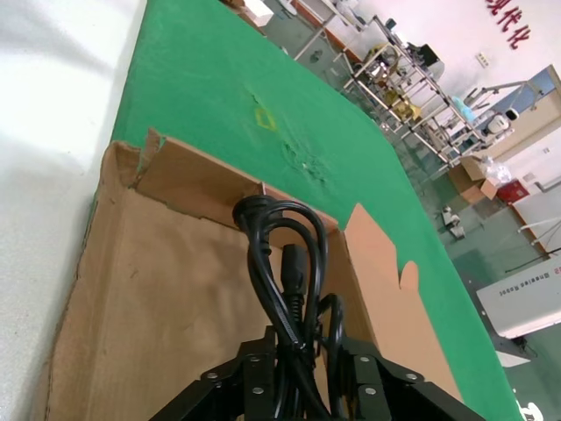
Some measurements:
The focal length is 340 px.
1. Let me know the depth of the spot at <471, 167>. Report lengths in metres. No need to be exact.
5.0
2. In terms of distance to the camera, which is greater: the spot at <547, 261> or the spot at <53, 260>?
spot at <547, 261>
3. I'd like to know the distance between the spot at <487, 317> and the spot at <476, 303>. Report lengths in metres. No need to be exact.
0.1
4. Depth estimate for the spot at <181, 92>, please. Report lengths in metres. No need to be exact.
0.4
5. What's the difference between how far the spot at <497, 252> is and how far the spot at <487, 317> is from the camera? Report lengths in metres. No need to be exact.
2.3
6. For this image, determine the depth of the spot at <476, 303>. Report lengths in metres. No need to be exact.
2.1
